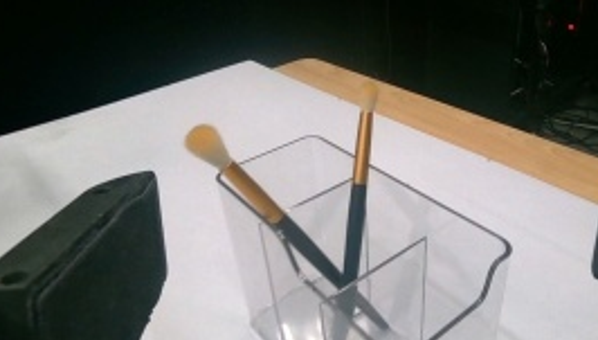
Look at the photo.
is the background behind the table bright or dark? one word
dark
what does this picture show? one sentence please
two brushes with dark handles stand in a clear divided container on a white surface, with a black gripper part at the left edge.
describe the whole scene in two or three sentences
a clear plastic container with dividers sits on a white surface, holding two brushes with pale bristles, copper-coloured collars and dark handles. a black gripper finger pokes in from the left, and a wooden edge shows behind the white surface. the background is very dark, with some cables and a small red light on the right.
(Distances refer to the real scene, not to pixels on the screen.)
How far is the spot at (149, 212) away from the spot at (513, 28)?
162cm
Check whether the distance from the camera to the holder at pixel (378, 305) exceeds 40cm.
no
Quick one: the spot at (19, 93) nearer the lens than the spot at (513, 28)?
yes
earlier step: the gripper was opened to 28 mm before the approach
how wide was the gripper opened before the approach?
28 mm
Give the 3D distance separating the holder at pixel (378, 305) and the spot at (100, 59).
112cm
